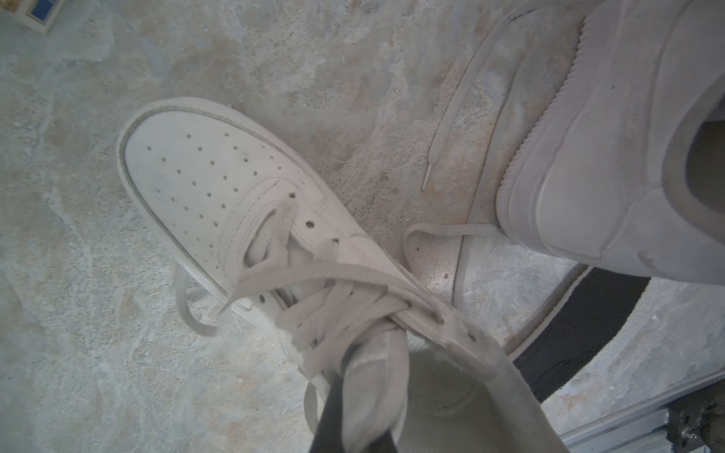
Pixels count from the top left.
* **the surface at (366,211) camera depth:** 18.5 centimeters
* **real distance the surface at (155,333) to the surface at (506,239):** 27.5 centimeters
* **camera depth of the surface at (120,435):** 18.9 centimeters
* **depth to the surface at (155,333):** 17.8 centimeters
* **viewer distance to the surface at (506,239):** 21.0 centimeters
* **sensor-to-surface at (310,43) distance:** 15.7 centimeters
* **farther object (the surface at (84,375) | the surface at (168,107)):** the surface at (84,375)
